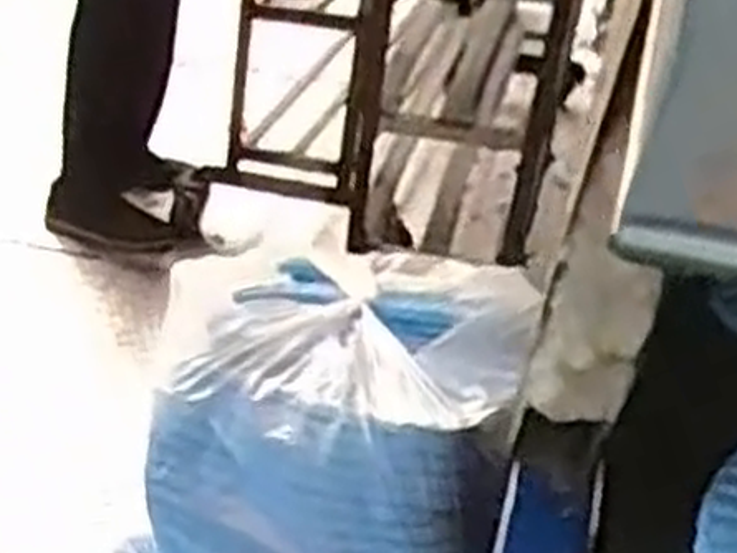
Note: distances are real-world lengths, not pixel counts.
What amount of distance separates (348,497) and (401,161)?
1.499 m

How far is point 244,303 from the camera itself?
0.970 m

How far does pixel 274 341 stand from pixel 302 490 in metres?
0.128

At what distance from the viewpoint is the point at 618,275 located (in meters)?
0.590

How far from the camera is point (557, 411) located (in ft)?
2.065

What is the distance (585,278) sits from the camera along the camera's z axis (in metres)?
0.606

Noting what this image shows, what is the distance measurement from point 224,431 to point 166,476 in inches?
2.27

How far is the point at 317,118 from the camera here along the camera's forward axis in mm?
2596

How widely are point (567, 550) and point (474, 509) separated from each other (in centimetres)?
17.2

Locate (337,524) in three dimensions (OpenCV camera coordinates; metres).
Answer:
(-0.020, 0.158, 0.805)

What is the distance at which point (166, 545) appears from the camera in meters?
0.861

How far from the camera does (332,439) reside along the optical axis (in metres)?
0.808

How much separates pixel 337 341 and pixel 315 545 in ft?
0.484

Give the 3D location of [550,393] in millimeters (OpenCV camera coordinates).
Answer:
(86, 57, 627)

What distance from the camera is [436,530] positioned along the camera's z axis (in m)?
0.788

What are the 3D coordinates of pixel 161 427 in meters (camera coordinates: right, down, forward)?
(-0.144, 0.106, 0.874)

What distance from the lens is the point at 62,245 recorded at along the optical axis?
2143 mm

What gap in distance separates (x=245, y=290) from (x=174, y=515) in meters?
0.203
